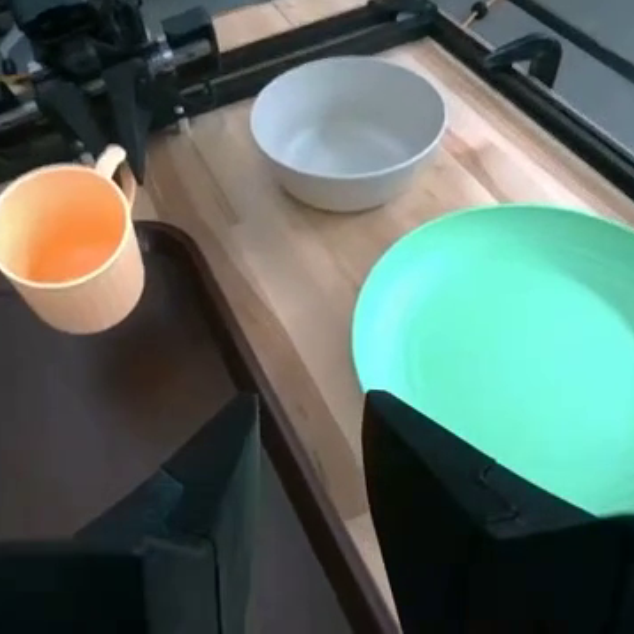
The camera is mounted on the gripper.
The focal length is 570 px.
Stitching this image onto the right end of a panorama, would the green plate at pixel x=544, y=330 sit nearer the stitch line than the far edge? No.
From which side should air be blown at the cup to move it toward the photo's middle, left or right? Left.
